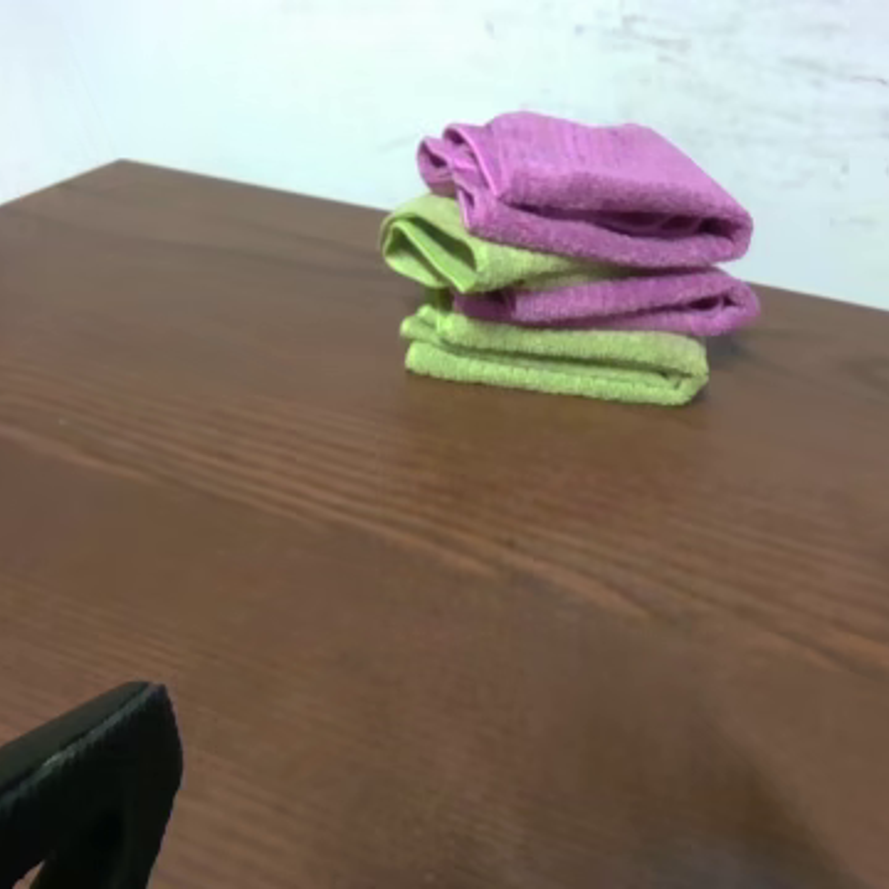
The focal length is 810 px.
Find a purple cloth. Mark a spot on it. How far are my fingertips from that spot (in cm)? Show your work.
Where the fingertips would meet: at (532, 729), depth ≈ 9.5 cm
Purple cloth: at (591, 193), depth ≈ 37.0 cm
Ahead = object depth - fingertip depth = 37.0 - 9.5 = 27.5 cm
Right of the fingertips ≈ 2.4 cm
Down from the fingertips ≈ -15.0 cm
Straight-line distance = sqrt(ahead^2 + right^2 + down^2) = sqrt(27.5^2 + 2.4^2 + (-15.0)^2) = 31.4 cm
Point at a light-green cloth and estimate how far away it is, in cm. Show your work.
Position in the image: (618, 366)
Opposite edges: (401, 329), (705, 381)
Size in the image = sqrt((705 - 401)^2 + (381 - 329)^2) = 308 px
Physical size ≈ 16.4 cm
Depth = focal length * physical size / size in the image = 810 * 16.4 / 308 = 43.1 cm
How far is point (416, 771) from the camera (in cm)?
25.0
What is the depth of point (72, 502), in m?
0.34
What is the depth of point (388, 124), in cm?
64.8
